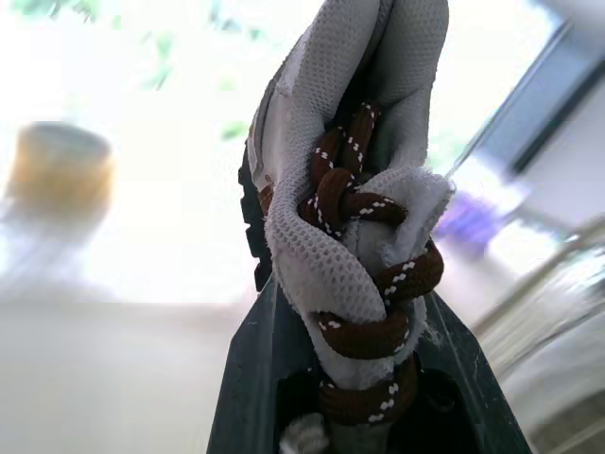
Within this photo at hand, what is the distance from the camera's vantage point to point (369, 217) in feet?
0.204

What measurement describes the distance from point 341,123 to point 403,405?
53mm

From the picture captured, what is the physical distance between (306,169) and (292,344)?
1.22 inches

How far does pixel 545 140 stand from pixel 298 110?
1031mm

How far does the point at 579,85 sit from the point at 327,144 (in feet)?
3.433

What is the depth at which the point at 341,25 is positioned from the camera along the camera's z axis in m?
0.068

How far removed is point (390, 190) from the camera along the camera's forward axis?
0.209 ft

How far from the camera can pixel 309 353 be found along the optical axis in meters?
0.062

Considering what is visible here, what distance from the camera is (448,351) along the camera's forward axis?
0.208 feet

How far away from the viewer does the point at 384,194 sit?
0.064 m

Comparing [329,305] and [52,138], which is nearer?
[329,305]

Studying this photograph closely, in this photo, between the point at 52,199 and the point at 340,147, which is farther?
the point at 52,199

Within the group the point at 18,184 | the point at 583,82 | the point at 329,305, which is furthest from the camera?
the point at 583,82

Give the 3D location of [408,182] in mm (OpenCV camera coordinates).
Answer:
(18, -7, 63)

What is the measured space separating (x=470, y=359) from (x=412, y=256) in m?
0.020

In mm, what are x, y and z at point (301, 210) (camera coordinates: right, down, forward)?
(0, -2, 66)

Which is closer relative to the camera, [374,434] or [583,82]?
[374,434]

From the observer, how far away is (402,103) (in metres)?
0.078

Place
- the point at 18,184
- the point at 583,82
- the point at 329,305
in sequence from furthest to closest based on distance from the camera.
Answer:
the point at 583,82 > the point at 18,184 > the point at 329,305

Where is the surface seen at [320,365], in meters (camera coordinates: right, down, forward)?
(0.003, 0.023, 0.061)

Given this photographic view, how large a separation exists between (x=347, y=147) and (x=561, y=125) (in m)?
1.034

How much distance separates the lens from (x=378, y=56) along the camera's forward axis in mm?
77

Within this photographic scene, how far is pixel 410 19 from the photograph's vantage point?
2.84 inches
